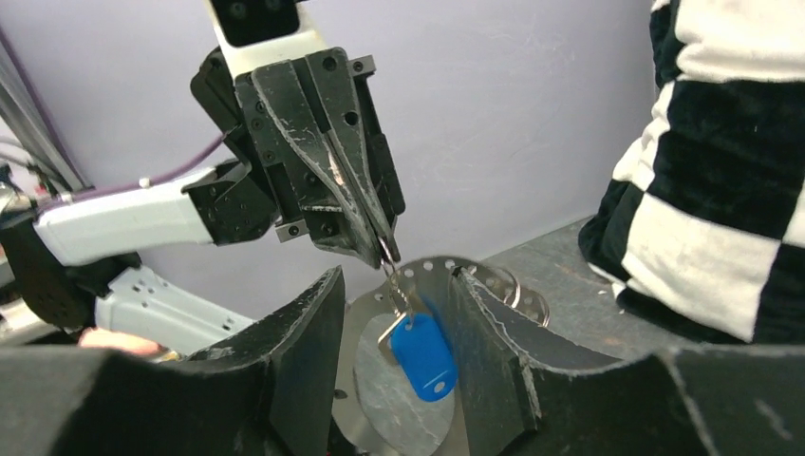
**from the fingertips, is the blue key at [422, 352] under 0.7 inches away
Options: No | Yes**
No

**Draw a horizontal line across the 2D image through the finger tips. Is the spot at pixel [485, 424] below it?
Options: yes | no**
yes

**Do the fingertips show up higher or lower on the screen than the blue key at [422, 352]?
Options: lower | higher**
higher

